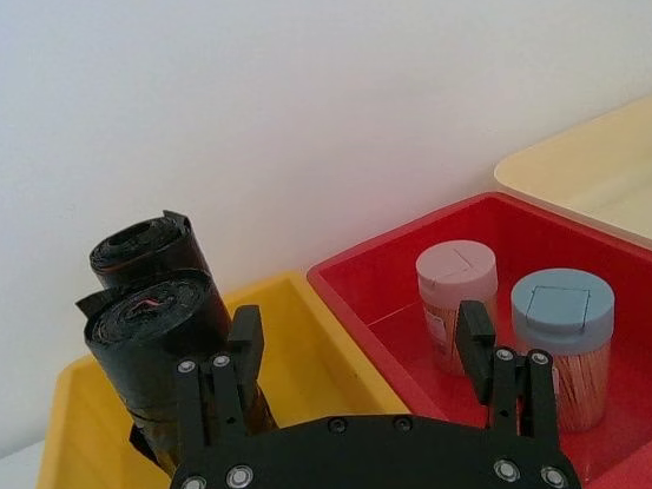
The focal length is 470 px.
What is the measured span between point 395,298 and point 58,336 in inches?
10.84

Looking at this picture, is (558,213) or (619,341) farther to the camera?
(558,213)

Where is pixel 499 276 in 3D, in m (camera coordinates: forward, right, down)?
(0.401, 0.153, 0.028)

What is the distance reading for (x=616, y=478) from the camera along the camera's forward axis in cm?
16.6

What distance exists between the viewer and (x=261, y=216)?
1.214 ft

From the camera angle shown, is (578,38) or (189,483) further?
(578,38)

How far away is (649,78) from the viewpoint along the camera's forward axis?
19.13 inches

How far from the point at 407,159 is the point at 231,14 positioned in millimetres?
182

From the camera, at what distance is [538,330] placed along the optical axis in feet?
0.76

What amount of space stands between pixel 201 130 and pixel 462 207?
0.23 metres

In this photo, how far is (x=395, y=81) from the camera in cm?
37.8

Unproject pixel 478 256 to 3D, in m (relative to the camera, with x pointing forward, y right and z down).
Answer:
(0.301, 0.100, 0.008)

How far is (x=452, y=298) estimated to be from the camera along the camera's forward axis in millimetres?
288

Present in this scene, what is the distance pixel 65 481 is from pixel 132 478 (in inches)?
2.93

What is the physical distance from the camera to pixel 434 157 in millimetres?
419

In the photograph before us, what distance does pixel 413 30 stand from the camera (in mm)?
368

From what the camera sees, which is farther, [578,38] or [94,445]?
[578,38]
